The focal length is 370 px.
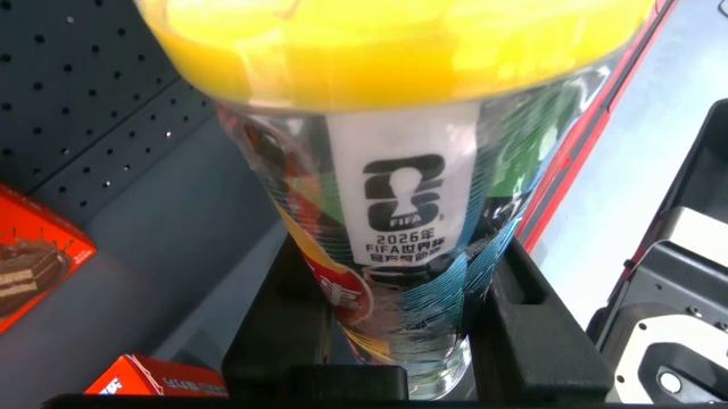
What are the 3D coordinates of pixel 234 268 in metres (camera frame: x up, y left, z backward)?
(-0.046, 0.102, -0.297)

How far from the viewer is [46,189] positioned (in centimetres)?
29.7

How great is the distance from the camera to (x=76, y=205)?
321 mm

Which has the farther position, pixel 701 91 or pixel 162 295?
pixel 701 91

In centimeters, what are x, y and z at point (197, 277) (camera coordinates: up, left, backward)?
(-5.3, 13.2, -29.6)

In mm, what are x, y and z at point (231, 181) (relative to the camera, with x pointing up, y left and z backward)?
(28, 121, -344)

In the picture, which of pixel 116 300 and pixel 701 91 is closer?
pixel 116 300

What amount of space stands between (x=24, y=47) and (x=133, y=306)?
196mm

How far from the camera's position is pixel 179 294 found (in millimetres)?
290

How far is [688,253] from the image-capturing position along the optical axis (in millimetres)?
364

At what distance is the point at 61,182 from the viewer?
0.303 meters

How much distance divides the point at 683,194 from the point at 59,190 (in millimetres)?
605

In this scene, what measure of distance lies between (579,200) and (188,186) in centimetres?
140.2

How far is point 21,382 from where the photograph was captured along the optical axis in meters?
0.263

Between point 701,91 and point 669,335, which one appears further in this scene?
point 701,91

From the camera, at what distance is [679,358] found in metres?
0.335

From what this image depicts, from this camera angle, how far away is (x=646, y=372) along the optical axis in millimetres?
331

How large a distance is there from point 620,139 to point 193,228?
1690mm

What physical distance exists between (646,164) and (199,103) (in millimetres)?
1663

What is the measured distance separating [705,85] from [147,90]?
217.3 centimetres

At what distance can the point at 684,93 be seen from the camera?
1.601 meters
